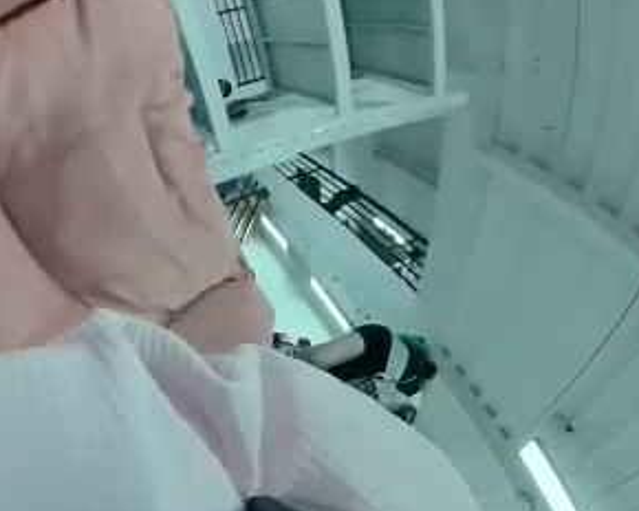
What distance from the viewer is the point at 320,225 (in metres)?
5.056

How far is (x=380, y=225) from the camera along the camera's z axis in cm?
522.5

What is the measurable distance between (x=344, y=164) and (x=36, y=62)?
7.036m

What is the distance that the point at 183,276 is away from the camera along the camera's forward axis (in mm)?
339

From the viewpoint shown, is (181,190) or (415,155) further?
(415,155)

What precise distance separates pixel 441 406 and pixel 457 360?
1.917ft

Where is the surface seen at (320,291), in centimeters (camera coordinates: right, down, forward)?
(2.7, 53.6, 519.1)

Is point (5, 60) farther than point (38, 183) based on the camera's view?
No

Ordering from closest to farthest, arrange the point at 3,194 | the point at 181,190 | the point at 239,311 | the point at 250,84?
the point at 3,194, the point at 181,190, the point at 239,311, the point at 250,84

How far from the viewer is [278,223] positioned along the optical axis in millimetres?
5842

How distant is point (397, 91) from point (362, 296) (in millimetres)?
3500

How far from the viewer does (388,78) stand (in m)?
1.424

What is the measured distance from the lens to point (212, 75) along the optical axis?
0.861m

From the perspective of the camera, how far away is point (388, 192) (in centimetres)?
652.6

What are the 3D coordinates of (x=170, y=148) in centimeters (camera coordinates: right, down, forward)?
(-12.3, -10.1, 27.9)

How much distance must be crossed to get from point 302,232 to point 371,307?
1.752 metres

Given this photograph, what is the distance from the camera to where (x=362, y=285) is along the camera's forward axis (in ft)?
14.960

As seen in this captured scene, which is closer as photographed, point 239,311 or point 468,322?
point 239,311

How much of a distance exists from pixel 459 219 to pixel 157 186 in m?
2.470

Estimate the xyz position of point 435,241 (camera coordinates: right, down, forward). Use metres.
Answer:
(0.886, -0.123, 2.771)

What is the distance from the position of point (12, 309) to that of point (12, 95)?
0.167 metres

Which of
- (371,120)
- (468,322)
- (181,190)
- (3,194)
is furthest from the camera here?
(468,322)

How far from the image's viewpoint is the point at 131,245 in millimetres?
265
